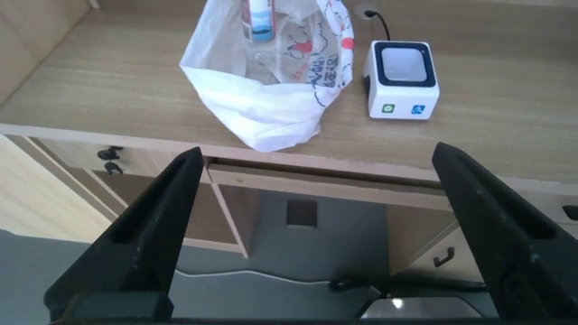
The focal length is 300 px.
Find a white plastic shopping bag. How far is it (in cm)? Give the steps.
Pixel: (272, 99)
Endpoints: (186, 76), (351, 76)
Span in pixels = 351 − 186 = 165 px
Real span ≈ 23.3 cm
Depth = focal length × real span ÷ span in pixels = 300 × 23.3 ÷ 165 = 42.4 cm
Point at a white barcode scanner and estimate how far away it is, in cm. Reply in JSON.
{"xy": [403, 80], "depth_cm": 43.6}
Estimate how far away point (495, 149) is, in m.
0.447
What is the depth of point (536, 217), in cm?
8.8
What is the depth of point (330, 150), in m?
0.439
